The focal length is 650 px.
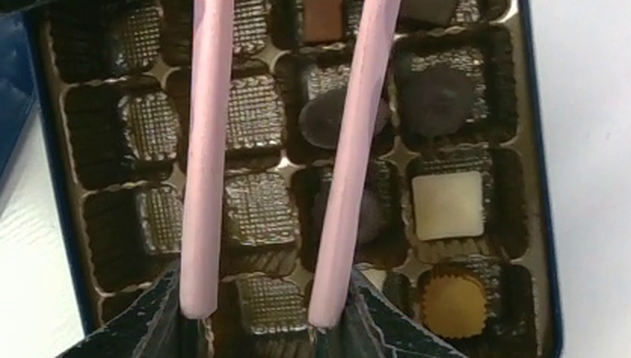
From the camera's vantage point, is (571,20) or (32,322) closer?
(32,322)

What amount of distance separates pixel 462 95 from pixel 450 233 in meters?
0.051

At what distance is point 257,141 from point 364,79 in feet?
0.572

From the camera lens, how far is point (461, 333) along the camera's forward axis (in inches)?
9.69

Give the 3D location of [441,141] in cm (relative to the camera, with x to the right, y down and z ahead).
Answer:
(4.7, -1.4, 25.0)

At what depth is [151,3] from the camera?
0.815ft

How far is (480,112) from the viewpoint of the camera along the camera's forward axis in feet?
0.804

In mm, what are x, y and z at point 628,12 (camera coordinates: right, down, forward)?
(181, -96, 393)

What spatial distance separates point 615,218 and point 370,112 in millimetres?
301

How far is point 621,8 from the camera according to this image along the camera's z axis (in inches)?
15.50

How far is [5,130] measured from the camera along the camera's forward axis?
13.84 inches

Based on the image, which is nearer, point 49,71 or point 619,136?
point 49,71

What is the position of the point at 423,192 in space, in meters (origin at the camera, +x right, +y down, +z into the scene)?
(0.040, 0.005, 0.250)

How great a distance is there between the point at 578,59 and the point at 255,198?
0.706ft

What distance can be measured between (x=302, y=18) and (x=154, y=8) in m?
0.057

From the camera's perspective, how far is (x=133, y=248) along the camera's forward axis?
0.836ft

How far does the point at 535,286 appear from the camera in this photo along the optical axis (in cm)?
23.0

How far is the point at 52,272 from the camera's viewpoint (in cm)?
34.2

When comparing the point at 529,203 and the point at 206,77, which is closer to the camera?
the point at 206,77

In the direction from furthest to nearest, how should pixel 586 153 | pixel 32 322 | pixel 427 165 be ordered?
pixel 586 153, pixel 32 322, pixel 427 165

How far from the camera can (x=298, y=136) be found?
27.9 cm

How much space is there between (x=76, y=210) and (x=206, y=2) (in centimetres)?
14.5

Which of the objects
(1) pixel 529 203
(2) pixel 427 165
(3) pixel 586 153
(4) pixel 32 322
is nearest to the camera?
(1) pixel 529 203
